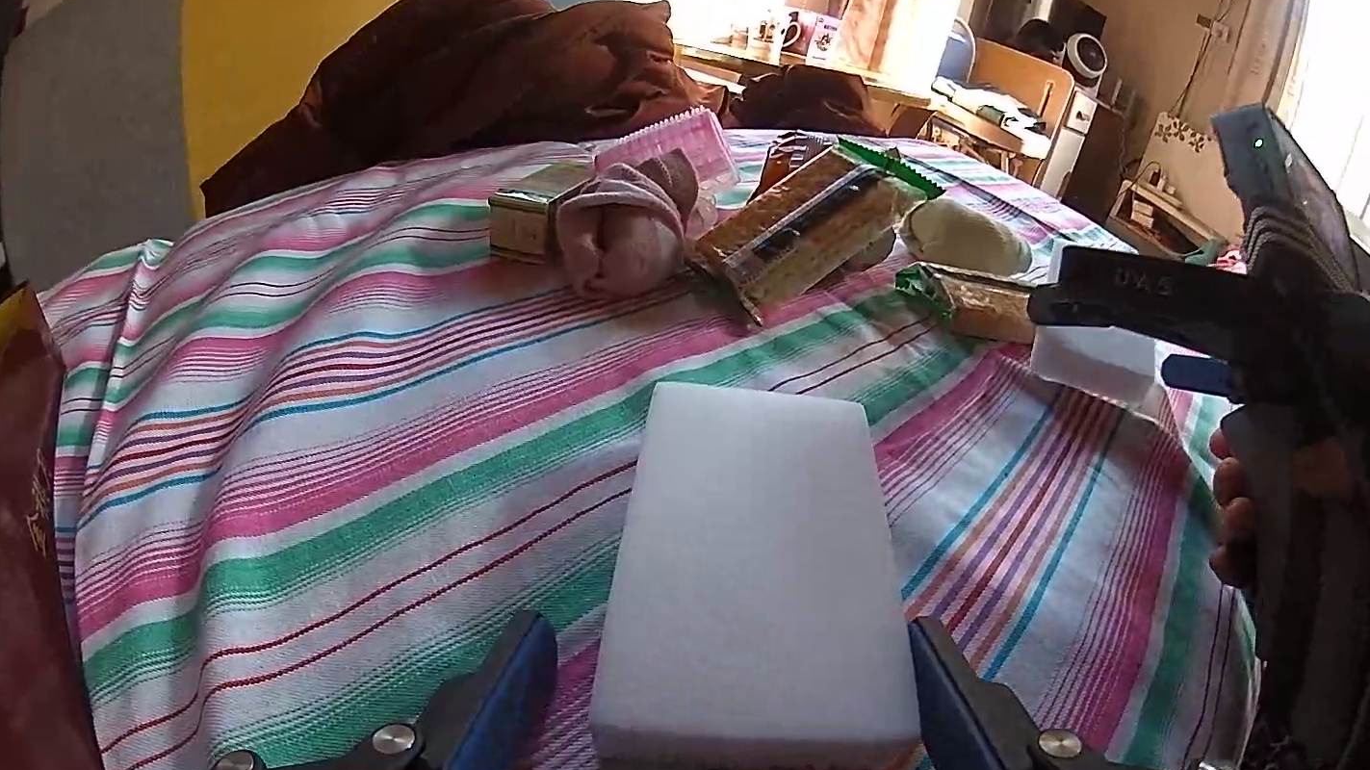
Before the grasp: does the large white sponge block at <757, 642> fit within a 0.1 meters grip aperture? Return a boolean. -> true
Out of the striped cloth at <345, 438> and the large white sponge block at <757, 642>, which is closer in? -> The large white sponge block is in front.
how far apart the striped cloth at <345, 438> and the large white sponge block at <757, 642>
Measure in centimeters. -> My estimate is 13.1 centimeters.
